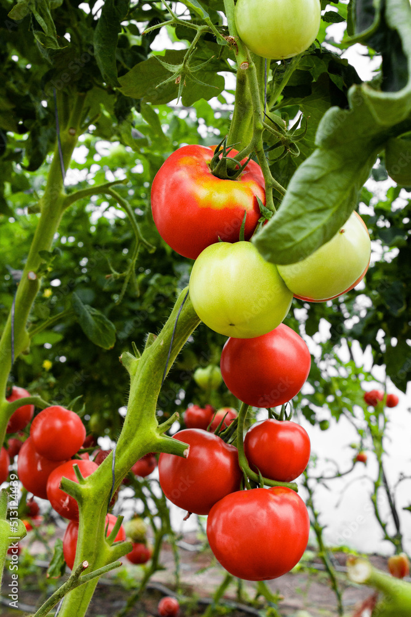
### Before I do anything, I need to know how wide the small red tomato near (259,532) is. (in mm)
74 mm

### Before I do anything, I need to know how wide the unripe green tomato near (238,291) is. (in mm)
64 mm

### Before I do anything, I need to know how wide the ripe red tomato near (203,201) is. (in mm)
75 mm

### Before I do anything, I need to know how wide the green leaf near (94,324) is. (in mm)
31 mm

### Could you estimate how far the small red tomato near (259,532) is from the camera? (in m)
0.501 m

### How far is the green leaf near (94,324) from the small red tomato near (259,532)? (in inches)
15.4 in

